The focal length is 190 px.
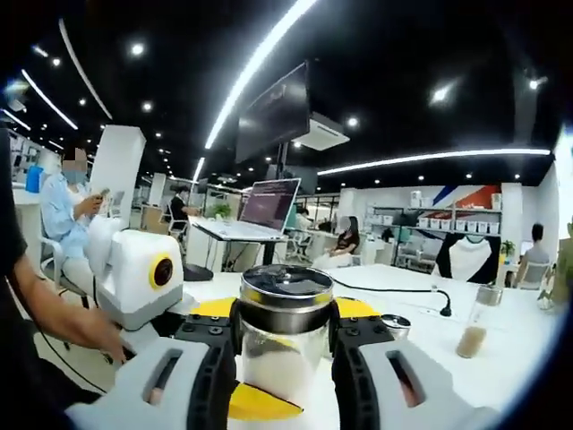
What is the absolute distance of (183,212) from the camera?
299.9 centimetres

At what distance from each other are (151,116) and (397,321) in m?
4.829

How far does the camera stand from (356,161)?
4.499 m

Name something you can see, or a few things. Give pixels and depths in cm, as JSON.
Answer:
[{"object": "bottle", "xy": [285, 345], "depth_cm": 7.9}, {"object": "loose lid", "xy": [394, 324], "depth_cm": 15.2}]

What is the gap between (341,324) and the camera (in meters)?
0.073

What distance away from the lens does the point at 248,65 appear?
1536 millimetres

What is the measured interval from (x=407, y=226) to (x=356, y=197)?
2675mm

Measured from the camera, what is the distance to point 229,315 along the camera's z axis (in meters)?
0.080

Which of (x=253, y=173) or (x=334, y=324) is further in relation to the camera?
(x=253, y=173)

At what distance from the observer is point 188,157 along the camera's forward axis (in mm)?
5312

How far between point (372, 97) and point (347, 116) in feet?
2.156

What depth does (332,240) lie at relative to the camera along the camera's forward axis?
3.587 metres

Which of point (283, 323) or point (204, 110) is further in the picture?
point (204, 110)

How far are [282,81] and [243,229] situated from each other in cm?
67.3

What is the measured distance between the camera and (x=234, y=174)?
581.5 centimetres

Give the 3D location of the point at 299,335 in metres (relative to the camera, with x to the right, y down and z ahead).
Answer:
(0.007, 0.060, 0.080)

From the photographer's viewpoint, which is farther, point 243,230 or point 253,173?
point 253,173

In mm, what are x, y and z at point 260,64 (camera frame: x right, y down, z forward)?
(-262, -1574, 1515)
